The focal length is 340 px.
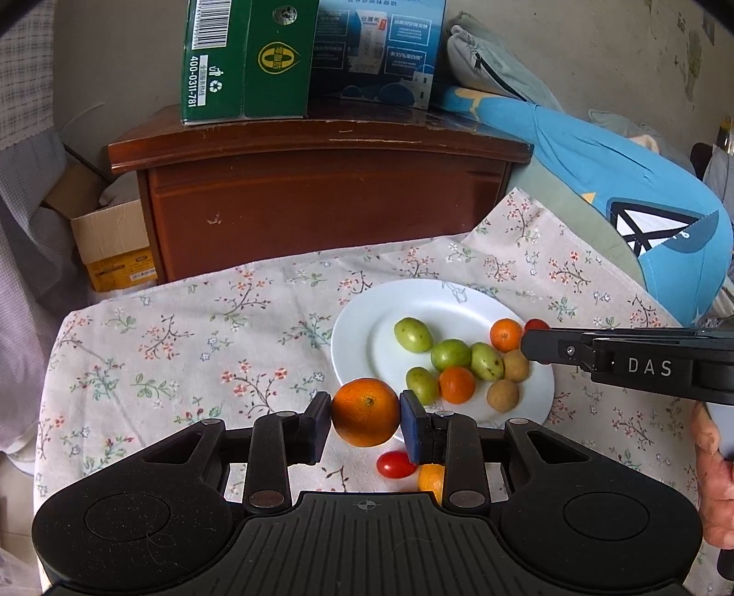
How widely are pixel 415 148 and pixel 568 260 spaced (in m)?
0.224

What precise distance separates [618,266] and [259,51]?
42.4 cm

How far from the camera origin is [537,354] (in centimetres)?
17.4

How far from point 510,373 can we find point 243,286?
271 mm

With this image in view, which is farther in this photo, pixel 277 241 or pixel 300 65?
pixel 277 241

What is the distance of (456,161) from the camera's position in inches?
14.70

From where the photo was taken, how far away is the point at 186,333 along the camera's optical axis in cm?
28.5

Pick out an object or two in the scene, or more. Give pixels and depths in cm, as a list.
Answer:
- white plate (358, 339): 29.5 cm
- blue box (381, 46): 42.3 cm
- brown wooden nightstand (321, 193): 34.0 cm
- blue pillow (620, 184): 28.5 cm
- small orange (431, 482): 19.2 cm
- cherry tomato (396, 464): 20.9 cm

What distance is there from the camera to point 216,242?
32.5 cm

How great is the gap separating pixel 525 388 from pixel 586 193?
0.249 m

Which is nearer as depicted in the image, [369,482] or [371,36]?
[369,482]

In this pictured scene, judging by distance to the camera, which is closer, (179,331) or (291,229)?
(179,331)

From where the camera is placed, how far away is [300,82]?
0.243 m

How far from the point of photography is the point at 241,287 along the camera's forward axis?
337 mm

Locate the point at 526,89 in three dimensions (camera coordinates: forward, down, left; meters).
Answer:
(0.403, -0.354, -0.247)

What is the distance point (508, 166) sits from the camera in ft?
1.367

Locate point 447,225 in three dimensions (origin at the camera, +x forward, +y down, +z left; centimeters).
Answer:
(44.1, -12.3, -10.7)

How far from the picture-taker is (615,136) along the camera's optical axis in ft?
0.918
